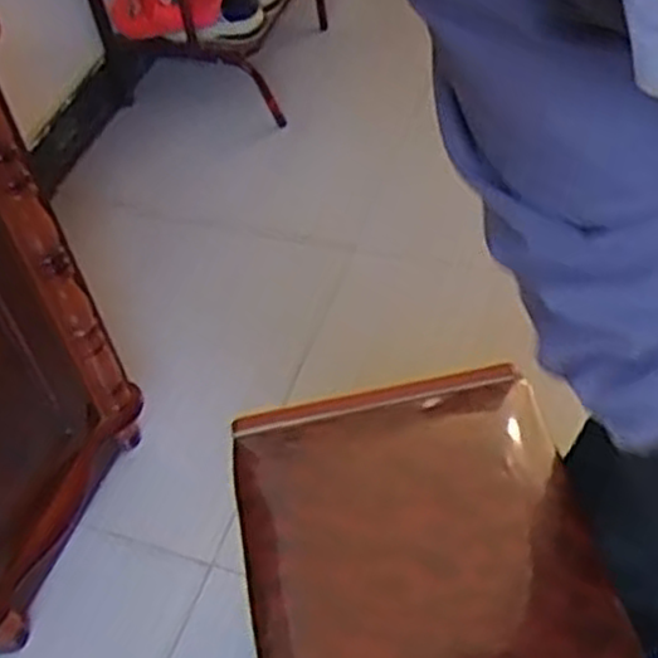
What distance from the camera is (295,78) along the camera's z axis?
1.907 metres

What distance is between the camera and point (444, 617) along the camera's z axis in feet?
2.318

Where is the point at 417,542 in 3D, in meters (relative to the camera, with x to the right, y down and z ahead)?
(0.071, 0.174, 0.752)

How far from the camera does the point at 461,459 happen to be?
0.796 meters

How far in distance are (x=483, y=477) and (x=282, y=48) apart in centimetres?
133.9

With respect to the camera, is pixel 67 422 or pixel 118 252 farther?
pixel 118 252

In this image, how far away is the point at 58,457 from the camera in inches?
44.42

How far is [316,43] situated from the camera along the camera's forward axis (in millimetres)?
1943

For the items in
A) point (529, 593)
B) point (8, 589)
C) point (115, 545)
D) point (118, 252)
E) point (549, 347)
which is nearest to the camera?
point (549, 347)

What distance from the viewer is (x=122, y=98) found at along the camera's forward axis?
1.842m

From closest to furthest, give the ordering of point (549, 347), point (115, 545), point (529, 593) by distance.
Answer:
point (549, 347)
point (529, 593)
point (115, 545)

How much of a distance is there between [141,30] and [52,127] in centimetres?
29.8

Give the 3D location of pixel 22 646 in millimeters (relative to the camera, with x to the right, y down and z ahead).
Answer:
(-371, 383, 1104)

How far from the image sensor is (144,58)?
74.58 inches

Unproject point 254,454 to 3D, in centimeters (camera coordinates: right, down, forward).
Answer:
(-6.8, 11.5, 84.1)

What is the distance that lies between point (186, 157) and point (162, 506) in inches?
33.69

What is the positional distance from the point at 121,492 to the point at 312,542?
58.0cm

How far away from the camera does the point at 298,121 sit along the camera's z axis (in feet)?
6.129

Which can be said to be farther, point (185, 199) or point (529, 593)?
point (185, 199)

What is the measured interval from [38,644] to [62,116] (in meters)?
0.981

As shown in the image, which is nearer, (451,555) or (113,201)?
(451,555)

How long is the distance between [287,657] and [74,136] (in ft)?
4.153

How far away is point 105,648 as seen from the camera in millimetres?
1118
